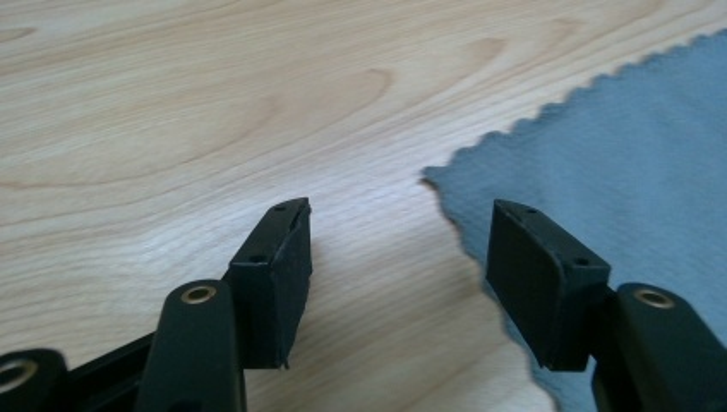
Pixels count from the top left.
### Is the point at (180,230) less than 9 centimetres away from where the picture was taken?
No

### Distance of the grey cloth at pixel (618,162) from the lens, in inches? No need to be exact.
Approx. 5 inches

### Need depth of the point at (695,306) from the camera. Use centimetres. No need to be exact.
Approx. 11 centimetres

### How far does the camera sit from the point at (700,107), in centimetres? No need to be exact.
Approx. 14 centimetres

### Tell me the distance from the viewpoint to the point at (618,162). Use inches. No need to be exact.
Approx. 5 inches

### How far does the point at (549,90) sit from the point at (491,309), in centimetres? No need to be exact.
Approx. 9 centimetres

